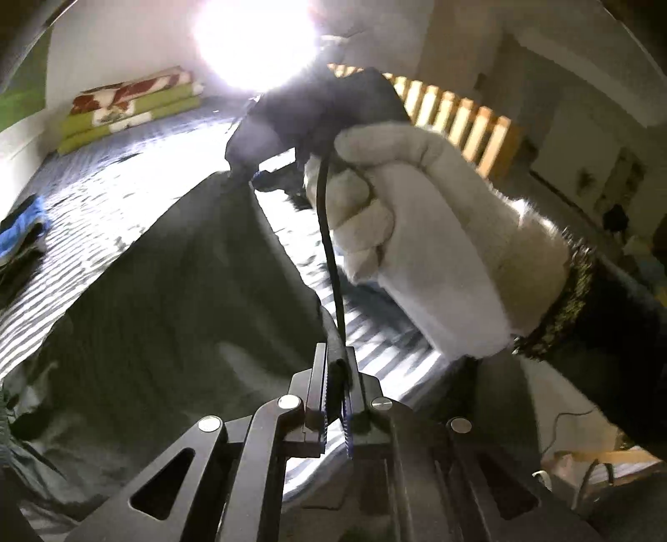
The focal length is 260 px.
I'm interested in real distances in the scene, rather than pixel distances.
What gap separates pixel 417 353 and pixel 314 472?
0.184 m

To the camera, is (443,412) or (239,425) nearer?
(239,425)

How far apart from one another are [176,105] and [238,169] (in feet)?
4.565

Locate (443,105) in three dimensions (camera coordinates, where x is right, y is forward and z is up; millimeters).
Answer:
(317, 562, 516)

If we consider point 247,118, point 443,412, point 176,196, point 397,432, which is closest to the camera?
point 397,432

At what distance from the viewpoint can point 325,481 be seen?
0.614 feet

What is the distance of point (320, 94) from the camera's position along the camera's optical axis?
0.375 feet

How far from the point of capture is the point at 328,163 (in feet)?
0.447

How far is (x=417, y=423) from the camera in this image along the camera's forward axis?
68 millimetres

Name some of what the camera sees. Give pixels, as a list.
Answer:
- dark grey-green cloth pants (175,300)

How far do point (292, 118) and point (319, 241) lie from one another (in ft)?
0.910

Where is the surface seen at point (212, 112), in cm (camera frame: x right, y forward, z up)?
(-58.1, 92.8, 82.0)

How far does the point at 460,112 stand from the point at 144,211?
808mm

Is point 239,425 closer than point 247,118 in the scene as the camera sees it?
Yes

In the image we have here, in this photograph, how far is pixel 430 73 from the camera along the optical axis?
1.902 metres

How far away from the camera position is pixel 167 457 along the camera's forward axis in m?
0.047

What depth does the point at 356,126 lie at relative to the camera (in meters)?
0.120

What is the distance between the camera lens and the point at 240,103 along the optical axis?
3.532ft
